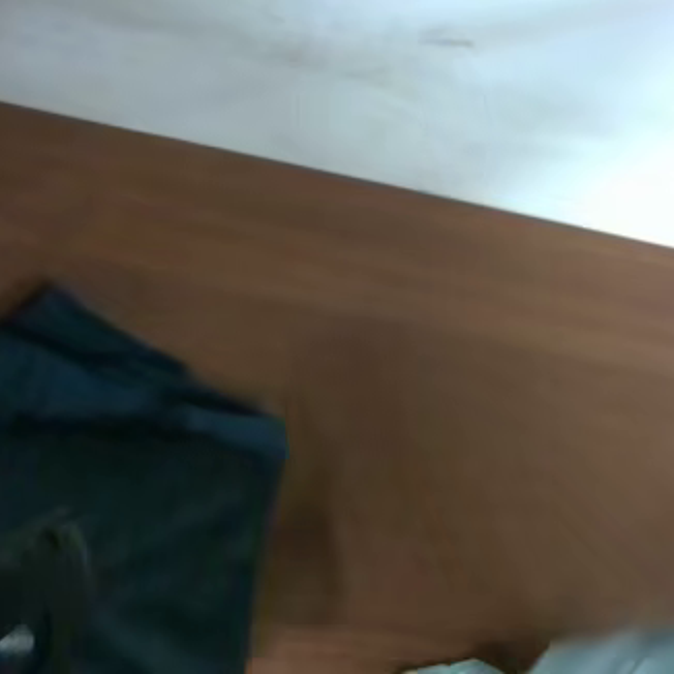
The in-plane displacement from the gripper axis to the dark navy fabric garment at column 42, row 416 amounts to 23.9 centimetres to the left and 17.7 centimetres down.
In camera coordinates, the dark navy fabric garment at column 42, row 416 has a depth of 42.1 centimetres.
